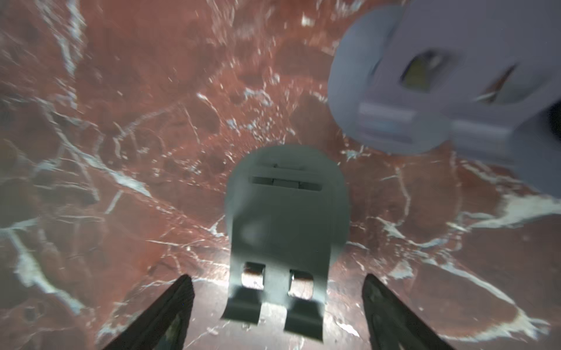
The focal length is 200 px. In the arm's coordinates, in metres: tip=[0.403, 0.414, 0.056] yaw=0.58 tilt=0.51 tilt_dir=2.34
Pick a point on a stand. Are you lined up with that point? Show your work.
Stand: pixel (285, 218)
Where the gripper would land: (280, 266)
Gap right in the image ≈ 0.002 m
Gap up in the image ≈ 0.027 m
Image right, in the arm's axes = (cos(yaw), sin(yaw)) = (cos(0.58), sin(0.58)) = (0.836, 0.548)
Image up, in the arm's axes = (-sin(yaw), cos(yaw)) = (-0.548, 0.836)
Move = gap right * image right + gap up * image up = 0.002 * (0.836, 0.548) + 0.027 * (-0.548, 0.836) = (-0.013, 0.024) m
New position = tip + move = (0.403, 0.414) + (-0.013, 0.024) = (0.390, 0.438) m
Length of the move = sqrt((-0.013)^2 + 0.024^2) = 0.027 m
Lined up (within 0.02 m)? 0.027 >= 0.02, so no
